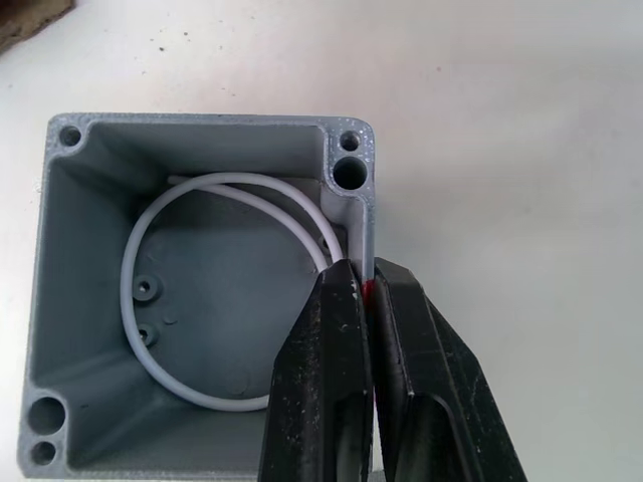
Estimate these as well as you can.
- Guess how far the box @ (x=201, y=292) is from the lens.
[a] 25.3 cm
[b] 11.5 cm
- [b] 11.5 cm
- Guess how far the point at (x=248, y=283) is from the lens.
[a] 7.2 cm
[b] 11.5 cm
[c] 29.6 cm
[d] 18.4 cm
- [b] 11.5 cm
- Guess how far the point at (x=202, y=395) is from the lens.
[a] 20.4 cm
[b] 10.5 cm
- [b] 10.5 cm
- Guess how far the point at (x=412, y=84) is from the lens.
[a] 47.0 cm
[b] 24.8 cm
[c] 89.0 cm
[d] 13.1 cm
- [d] 13.1 cm
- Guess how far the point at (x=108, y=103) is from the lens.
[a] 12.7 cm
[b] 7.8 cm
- [a] 12.7 cm
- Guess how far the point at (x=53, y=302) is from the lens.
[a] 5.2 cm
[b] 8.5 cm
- [b] 8.5 cm
